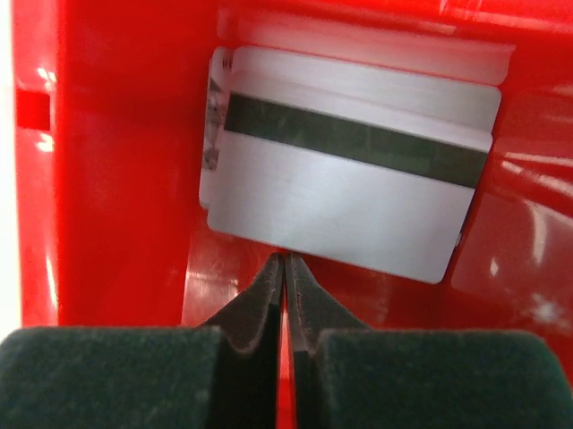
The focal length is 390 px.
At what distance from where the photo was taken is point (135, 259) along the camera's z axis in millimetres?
108

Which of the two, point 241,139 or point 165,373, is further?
point 241,139

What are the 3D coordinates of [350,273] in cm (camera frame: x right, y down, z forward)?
(2.4, 2.2, 14.4)

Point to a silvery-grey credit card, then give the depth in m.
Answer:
(350,191), 0.133 m

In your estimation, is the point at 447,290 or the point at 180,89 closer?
the point at 180,89

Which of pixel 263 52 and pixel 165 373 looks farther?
pixel 263 52

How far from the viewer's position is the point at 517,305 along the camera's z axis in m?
0.097

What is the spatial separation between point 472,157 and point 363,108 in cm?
3.9

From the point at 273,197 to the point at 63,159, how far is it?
0.244 ft

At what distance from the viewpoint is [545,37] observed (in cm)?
6.3

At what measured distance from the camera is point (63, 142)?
72mm

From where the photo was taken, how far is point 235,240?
0.479 ft

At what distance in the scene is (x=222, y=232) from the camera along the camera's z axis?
0.477 ft

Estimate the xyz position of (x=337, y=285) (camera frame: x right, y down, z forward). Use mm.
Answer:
(19, 27, 146)

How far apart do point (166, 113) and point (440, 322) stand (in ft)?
0.377

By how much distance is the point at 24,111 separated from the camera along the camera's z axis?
0.070m

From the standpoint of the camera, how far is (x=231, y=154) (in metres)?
0.135

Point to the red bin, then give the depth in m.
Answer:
(115, 179), 0.090 m

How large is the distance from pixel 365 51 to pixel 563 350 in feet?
0.313
